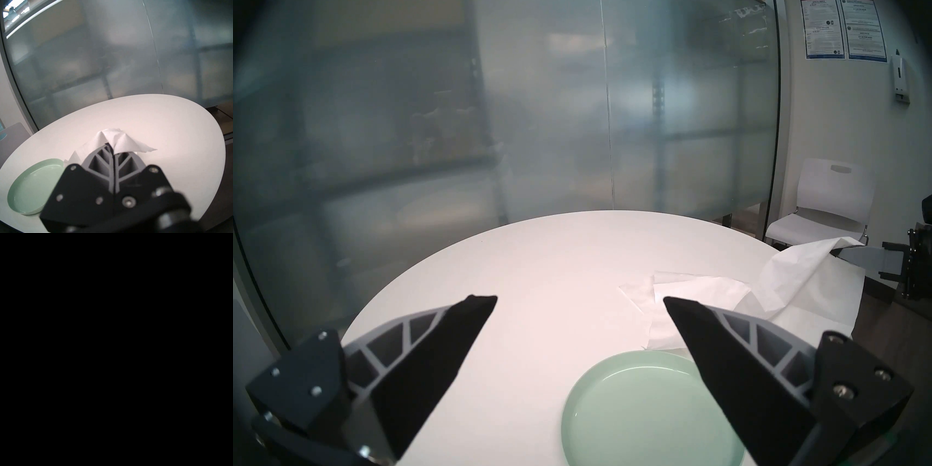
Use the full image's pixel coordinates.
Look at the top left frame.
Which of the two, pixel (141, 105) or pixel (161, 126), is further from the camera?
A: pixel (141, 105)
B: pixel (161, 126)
A
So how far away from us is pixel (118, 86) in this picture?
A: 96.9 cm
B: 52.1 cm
A
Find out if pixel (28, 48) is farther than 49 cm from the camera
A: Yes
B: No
A
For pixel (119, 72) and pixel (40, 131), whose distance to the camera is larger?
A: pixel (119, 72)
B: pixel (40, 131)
A
